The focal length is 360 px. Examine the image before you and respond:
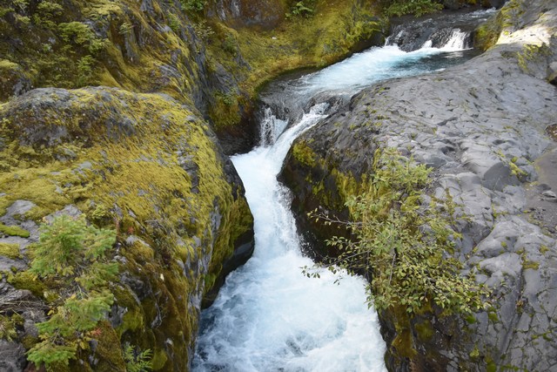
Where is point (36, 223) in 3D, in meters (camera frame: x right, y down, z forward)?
(-2.74, 0.42, 4.04)

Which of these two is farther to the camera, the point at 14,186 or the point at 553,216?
the point at 553,216

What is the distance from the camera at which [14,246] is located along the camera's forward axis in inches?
144

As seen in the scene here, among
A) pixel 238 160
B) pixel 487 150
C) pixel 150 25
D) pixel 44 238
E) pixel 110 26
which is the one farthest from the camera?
pixel 238 160

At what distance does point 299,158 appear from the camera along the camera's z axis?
35.2ft

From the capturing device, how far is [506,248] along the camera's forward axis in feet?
17.7

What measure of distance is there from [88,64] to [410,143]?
7.48m

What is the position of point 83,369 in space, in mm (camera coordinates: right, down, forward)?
(-1801, 1692, 3279)

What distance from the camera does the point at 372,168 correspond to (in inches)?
305

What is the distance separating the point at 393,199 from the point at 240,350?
4.49m

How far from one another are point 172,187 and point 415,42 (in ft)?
60.3

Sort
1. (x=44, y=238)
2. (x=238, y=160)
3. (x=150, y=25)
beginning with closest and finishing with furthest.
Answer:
(x=44, y=238) → (x=150, y=25) → (x=238, y=160)

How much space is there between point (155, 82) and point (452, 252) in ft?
27.2

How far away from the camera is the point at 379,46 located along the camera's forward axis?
20.9 meters

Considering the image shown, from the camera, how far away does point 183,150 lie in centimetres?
757

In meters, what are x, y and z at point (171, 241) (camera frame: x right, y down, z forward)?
(-1.68, 0.88, 5.60)

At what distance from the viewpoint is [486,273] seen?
521cm

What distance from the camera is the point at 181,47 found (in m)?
11.8

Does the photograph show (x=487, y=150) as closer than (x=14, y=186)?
No

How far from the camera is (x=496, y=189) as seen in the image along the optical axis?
649 cm

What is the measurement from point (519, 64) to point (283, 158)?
7803 mm

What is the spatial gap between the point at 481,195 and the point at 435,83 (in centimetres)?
496

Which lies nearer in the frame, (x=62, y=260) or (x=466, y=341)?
(x=62, y=260)
